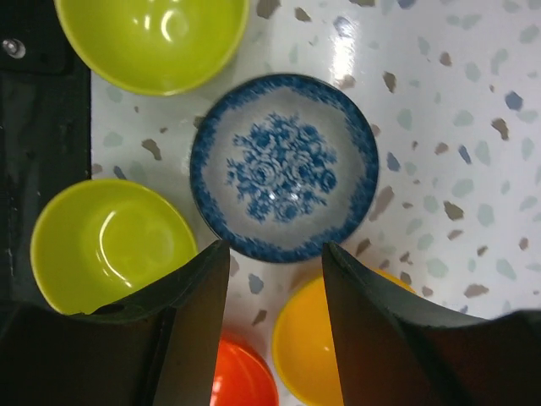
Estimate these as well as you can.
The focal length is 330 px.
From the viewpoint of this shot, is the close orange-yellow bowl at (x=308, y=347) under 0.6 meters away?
Yes
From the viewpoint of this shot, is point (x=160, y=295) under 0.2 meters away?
Yes
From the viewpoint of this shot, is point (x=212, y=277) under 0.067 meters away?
No
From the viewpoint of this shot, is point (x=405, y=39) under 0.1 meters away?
No
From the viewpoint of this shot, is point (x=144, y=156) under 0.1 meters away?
No
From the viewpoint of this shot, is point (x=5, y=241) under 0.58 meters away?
Yes
